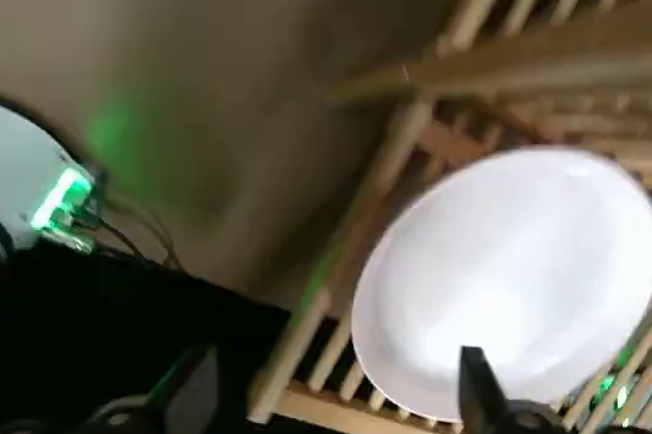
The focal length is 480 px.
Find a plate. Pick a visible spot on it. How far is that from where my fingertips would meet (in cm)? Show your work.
Where the fingertips would meet: pixel (340, 358), depth ≈ 15.6 cm
Plate: pixel (525, 259), depth ≈ 29.6 cm
Forward = object depth - fingertip depth = 29.6 - 15.6 = 14.0 cm
Right of the fingertips ≈ 10.8 cm
Down from the fingertips ≈ -1.6 cm
Total distance = √(forward² + right² + down²) = √(14.0² + 10.8² + (-1.6)²) = 17.8 cm
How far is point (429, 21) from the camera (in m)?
0.365
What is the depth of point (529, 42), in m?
0.152
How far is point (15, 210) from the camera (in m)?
0.490
